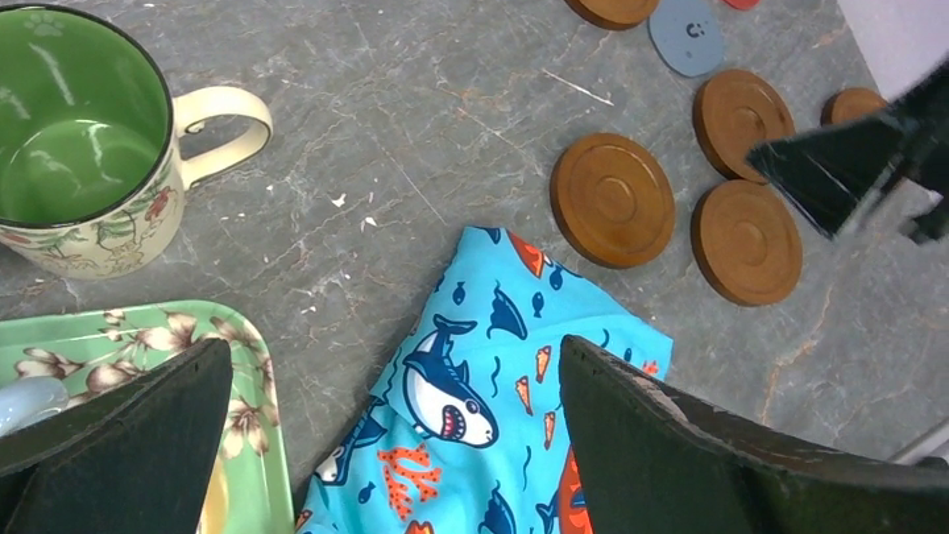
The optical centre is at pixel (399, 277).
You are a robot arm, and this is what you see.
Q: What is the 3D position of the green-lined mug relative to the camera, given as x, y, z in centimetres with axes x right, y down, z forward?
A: -19.1, -8.4, 30.6
